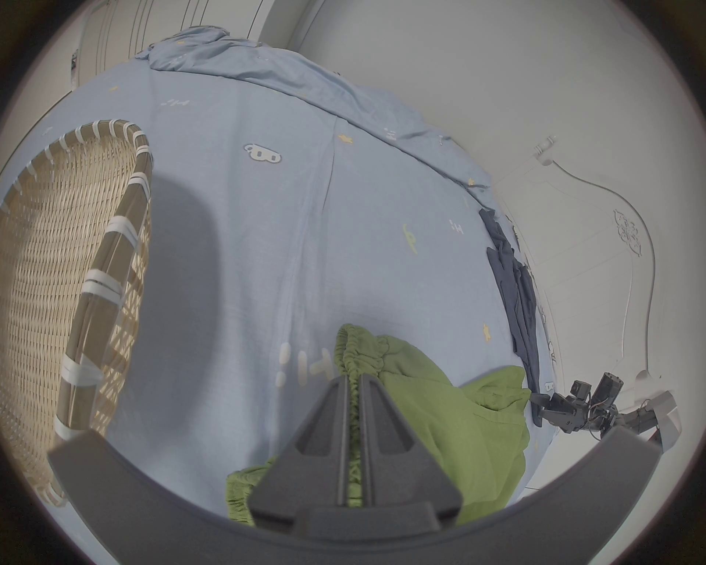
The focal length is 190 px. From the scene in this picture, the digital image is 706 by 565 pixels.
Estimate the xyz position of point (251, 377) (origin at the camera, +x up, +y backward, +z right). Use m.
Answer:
(-0.068, -0.118, -0.073)

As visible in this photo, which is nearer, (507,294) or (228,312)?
(228,312)

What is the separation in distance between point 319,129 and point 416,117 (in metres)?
0.440

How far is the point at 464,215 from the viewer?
0.466 m

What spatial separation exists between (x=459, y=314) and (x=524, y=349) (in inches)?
11.48

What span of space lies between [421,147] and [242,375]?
2.063ft

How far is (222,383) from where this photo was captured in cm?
10.6

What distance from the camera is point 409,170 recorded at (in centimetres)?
39.4

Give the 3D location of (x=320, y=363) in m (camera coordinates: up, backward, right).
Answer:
(-0.065, -0.147, -0.027)

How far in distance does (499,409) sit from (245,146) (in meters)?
0.517

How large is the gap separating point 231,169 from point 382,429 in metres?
0.258

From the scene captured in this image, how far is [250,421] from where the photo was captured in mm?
105

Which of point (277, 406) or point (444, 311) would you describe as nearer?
point (277, 406)

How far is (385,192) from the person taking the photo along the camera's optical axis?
0.979 feet

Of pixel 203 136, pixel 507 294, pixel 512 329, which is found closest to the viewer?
pixel 203 136

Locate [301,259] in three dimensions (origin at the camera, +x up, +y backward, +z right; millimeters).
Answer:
(22, -174, -48)

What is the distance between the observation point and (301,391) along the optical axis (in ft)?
0.428

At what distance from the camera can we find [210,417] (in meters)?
0.093

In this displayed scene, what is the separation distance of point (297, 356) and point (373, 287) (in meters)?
0.107

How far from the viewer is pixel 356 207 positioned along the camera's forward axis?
244mm

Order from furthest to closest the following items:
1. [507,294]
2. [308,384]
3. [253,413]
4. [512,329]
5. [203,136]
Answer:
[507,294], [512,329], [203,136], [308,384], [253,413]

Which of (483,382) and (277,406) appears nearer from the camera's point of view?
(277,406)

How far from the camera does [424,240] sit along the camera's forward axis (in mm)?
299
